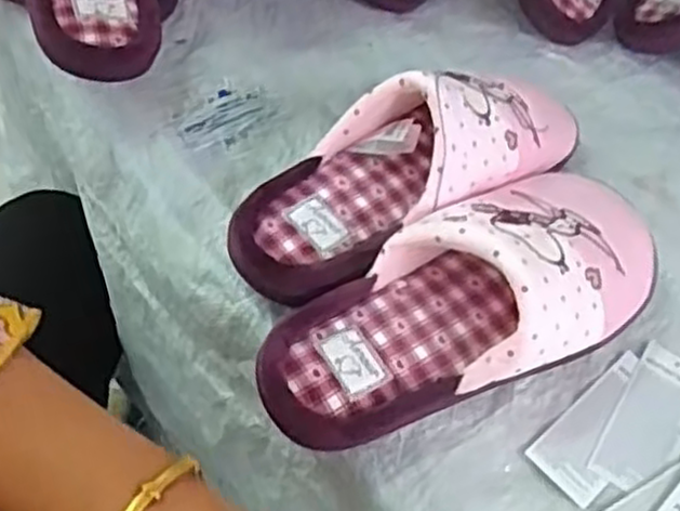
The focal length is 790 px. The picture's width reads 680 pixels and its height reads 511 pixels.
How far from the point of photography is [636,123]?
21.96 inches

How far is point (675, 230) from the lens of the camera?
50.7cm

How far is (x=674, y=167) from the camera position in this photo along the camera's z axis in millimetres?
537

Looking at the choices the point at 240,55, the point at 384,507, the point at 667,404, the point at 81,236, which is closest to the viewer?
the point at 384,507

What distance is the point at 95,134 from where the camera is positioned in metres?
0.512

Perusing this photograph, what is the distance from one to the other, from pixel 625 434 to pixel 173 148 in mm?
308

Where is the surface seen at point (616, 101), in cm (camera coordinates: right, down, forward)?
(19.7, -11.0, 57.1)

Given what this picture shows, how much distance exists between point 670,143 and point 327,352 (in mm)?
307

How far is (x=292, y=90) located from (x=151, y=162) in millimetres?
110

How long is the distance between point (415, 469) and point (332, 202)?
0.153m

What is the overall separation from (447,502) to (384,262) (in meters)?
0.124

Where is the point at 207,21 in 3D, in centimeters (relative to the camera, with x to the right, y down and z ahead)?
(-9.6, -16.8, 56.9)

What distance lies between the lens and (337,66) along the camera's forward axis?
1.829 feet

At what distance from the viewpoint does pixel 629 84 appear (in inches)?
22.95

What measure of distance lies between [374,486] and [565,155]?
242mm

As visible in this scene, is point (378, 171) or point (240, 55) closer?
point (378, 171)

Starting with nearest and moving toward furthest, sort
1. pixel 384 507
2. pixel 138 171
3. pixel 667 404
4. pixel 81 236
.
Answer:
pixel 384 507 < pixel 667 404 < pixel 138 171 < pixel 81 236

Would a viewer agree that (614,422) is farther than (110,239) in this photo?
No

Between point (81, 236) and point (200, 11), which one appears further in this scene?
point (81, 236)

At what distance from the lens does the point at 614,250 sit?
0.431 metres

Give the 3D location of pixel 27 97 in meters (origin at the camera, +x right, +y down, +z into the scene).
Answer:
(-0.238, -0.120, 0.600)

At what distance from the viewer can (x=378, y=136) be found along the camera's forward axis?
471 millimetres

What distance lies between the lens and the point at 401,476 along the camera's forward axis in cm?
39.5
